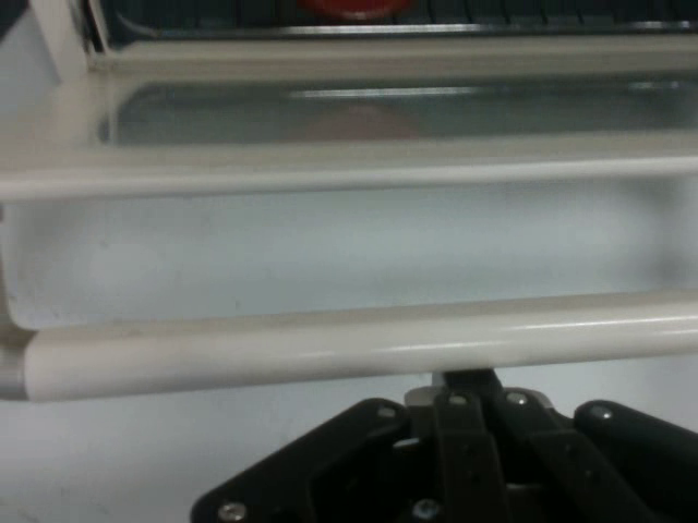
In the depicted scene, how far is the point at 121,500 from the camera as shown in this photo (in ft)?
0.930

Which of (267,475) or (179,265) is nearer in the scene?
(267,475)

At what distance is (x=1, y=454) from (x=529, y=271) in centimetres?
26.8

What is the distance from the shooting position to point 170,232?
1.156ft

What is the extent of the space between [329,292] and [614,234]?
0.164 m

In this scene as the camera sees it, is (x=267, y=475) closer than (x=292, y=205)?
Yes

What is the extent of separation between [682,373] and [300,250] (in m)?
0.202

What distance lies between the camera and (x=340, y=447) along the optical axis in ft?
0.392

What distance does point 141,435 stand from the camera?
0.298 meters

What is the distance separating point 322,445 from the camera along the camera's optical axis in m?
0.120

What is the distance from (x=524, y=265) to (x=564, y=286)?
2.3 centimetres

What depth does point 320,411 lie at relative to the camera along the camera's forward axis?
30.9 centimetres

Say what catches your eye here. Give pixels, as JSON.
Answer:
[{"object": "handle bar", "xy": [350, 350]}, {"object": "glass door", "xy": [360, 118]}, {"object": "red bowl", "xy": [343, 8]}]

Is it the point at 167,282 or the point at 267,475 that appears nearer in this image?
the point at 267,475

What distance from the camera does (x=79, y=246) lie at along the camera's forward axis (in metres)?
0.345

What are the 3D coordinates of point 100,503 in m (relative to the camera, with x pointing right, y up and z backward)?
(-0.105, -0.103, -0.282)

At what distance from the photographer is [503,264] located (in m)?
0.357

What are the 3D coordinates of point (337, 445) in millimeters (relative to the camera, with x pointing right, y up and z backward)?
(-2, -34, -120)
